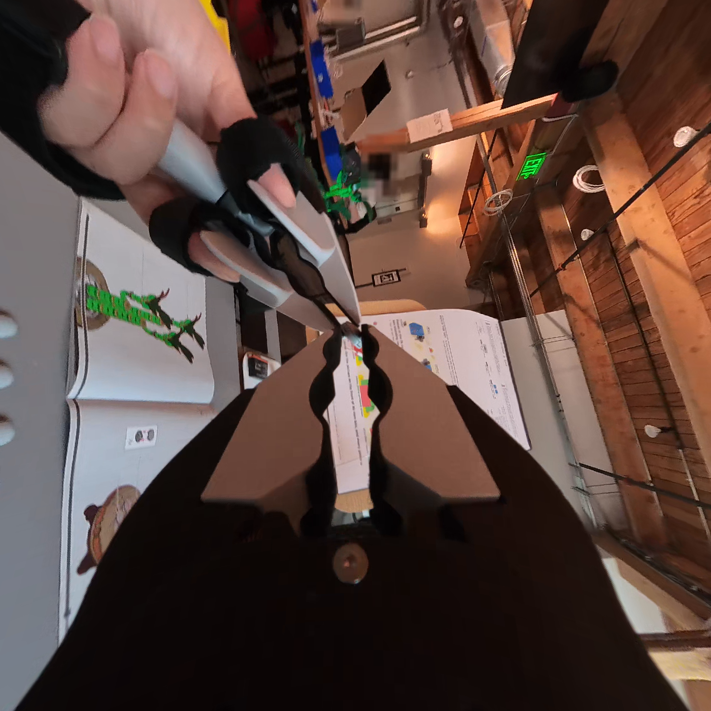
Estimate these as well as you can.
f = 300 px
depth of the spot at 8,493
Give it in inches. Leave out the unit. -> 7.9
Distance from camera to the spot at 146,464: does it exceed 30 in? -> No
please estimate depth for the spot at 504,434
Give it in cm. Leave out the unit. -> 7.9
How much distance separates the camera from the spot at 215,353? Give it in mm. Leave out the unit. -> 450
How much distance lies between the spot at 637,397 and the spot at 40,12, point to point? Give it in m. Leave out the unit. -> 4.653
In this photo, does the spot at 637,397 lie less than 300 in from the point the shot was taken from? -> Yes
